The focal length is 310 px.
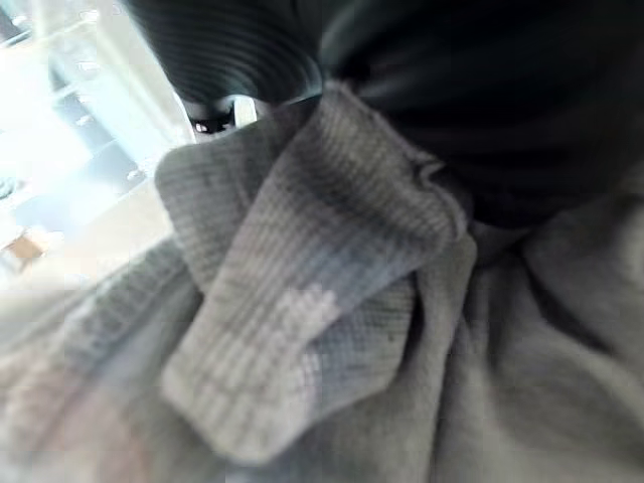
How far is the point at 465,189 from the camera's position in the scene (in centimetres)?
6.6

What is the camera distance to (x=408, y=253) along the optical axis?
6.4 centimetres

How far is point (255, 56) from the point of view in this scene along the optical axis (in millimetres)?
67

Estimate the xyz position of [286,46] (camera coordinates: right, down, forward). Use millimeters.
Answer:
(-8, -43, 64)

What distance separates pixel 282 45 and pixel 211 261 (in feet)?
0.150

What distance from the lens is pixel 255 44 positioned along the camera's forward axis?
6.4cm

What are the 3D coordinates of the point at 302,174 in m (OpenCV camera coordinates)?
(-0.005, -0.017, 0.064)

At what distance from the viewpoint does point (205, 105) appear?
0.270ft

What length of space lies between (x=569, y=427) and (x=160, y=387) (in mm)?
86

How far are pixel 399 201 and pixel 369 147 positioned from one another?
0.49 inches

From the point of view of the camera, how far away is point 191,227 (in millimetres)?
66

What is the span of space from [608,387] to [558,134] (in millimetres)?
58

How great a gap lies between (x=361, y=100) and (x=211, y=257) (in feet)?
0.141

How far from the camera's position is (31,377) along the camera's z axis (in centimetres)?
5.4

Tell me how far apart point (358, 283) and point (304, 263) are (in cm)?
1.1

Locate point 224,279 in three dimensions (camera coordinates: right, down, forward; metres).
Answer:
(-0.020, 0.004, 0.061)

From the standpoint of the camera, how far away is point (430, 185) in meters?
0.062

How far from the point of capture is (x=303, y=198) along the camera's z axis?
63 millimetres
